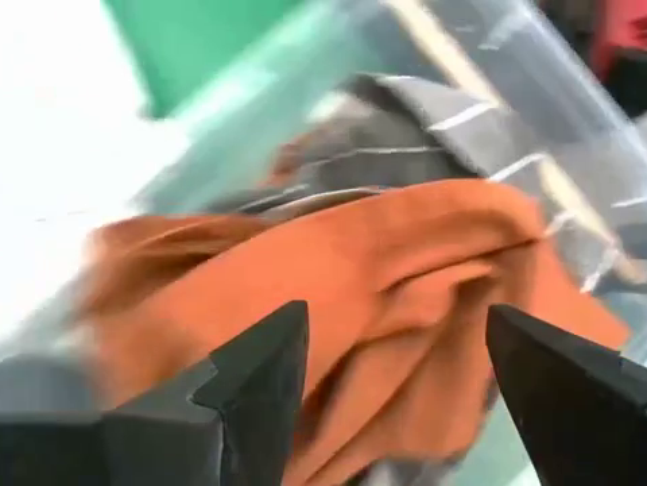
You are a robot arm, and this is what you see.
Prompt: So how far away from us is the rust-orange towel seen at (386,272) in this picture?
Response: 17.6 cm

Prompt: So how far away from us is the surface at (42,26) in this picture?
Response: 25.0 cm

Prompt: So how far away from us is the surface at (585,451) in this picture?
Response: 6.6 cm

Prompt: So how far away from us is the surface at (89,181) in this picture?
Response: 24.5 cm

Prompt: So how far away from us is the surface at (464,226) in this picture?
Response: 17.6 cm

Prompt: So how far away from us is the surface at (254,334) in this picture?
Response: 8.6 cm

